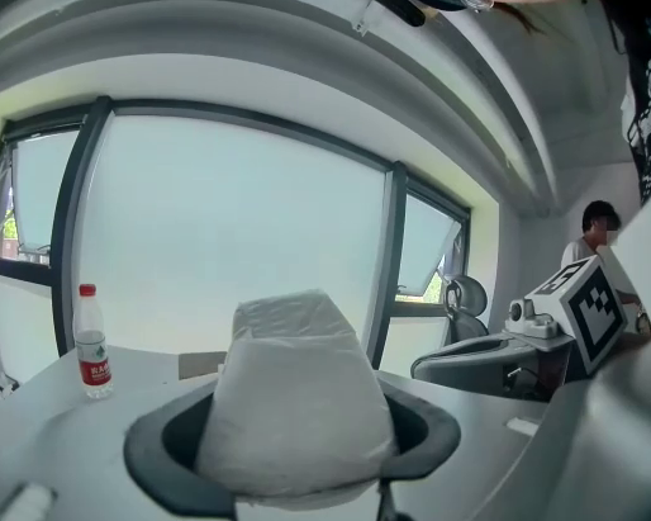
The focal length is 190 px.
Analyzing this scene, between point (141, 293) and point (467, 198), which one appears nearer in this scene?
point (141, 293)

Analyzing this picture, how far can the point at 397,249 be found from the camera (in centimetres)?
110.0

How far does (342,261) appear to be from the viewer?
106.7cm

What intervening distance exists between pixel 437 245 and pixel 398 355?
1.020 m

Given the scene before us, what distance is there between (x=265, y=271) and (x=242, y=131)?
2.407 feet

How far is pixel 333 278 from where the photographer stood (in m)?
1.041

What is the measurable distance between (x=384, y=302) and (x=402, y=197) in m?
0.638

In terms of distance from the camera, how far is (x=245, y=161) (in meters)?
0.837

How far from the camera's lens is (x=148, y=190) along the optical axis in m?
0.634

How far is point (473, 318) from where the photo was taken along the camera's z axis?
0.603 metres

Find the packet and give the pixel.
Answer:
[295,389]

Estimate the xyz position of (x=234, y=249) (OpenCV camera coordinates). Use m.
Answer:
(-0.413, -0.059, 0.816)

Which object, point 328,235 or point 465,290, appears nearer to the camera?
point 465,290

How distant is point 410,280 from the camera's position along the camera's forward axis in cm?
157.8

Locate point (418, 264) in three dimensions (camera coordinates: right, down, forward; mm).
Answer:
(790, 22, 1572)

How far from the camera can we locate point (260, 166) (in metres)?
0.870

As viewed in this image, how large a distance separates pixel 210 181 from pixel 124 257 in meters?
0.535

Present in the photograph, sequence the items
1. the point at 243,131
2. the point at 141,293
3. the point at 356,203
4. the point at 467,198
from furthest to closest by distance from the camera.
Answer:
1. the point at 467,198
2. the point at 356,203
3. the point at 243,131
4. the point at 141,293
